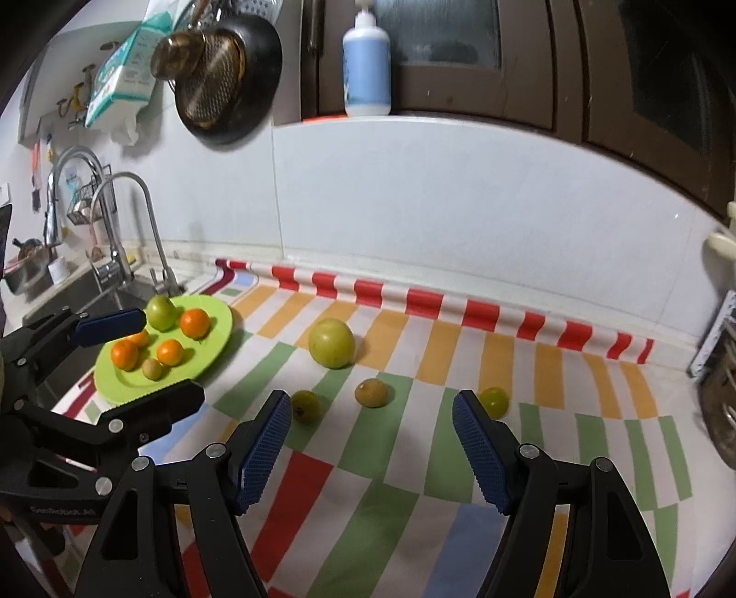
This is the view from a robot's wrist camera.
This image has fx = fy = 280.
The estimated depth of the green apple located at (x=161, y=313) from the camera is thirty-one centimetres.
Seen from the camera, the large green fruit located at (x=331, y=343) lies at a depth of twenty-seven centimetres.
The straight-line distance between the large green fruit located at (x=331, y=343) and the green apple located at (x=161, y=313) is twenty-five centimetres.
